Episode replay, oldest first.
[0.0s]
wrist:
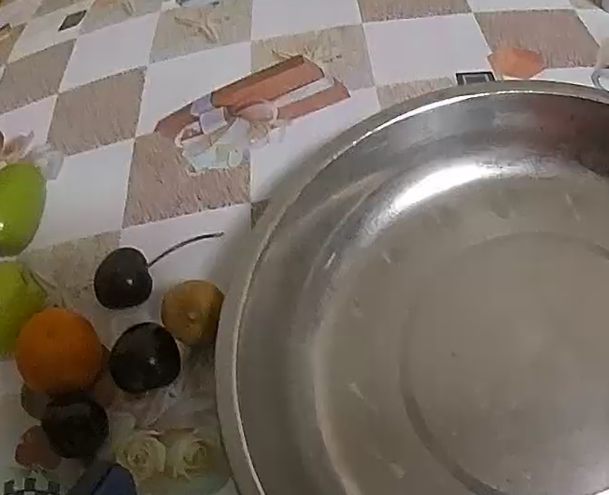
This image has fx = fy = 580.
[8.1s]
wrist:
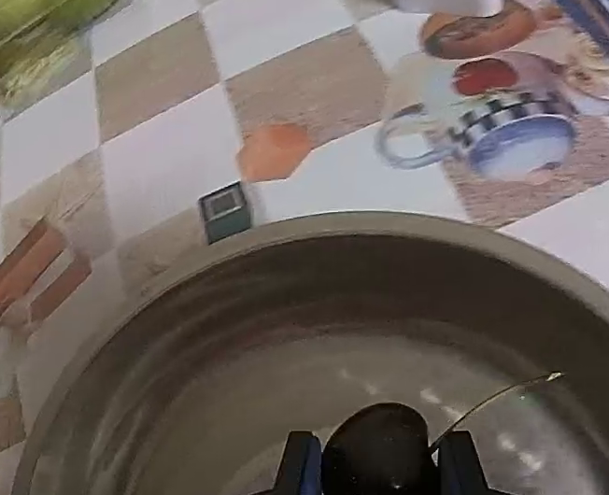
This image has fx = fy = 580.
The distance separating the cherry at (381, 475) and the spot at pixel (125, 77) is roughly 24.3 centimeters.
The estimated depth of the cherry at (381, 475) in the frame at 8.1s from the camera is 11.3 centimeters.
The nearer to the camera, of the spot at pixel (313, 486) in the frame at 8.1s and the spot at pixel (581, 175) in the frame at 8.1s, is the spot at pixel (313, 486) in the frame at 8.1s.
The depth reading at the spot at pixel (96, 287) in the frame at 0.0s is 24.1 centimeters.
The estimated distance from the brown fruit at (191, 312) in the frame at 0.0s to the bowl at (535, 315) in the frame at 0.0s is 13.2 centimeters.
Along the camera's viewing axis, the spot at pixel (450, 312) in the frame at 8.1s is 17.2 centimeters out.
